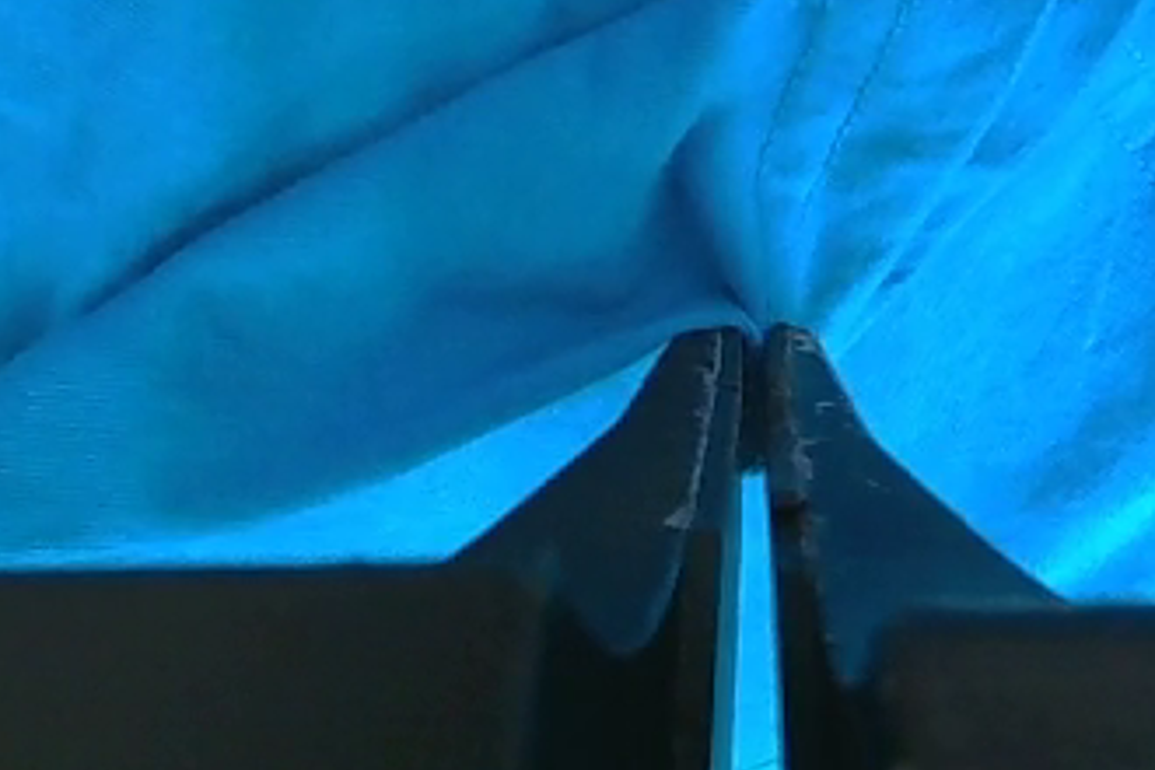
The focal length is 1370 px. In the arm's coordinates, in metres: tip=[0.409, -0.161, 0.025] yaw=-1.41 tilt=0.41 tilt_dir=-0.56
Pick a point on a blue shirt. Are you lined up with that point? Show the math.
Blue shirt: at (981, 82)
Where the gripper would land: (733, 304)
Offset right in the picture: about 0.025 m
Offset up in the picture: about 0.029 m
Picture right, in the arm's axes = (cos(yaw), sin(yaw)) = (cos(-1.41), sin(-1.41)) = (0.160, -0.987)
Picture up, in the arm's axes = (-sin(yaw), cos(yaw)) = (0.987, 0.160)
Move = offset right * picture right + offset up * picture up = 0.025 * (0.160, -0.987) + 0.029 * (0.987, 0.160) = (0.033, -0.020) m
Target = tip + move = (0.409, -0.161) + (0.033, -0.020) = (0.442, -0.181) m
Distance to move = sqrt(0.033^2 + (-0.020)^2) = 0.039 m
Lined up (within 0.02 m)? 0.039 >= 0.02, so no
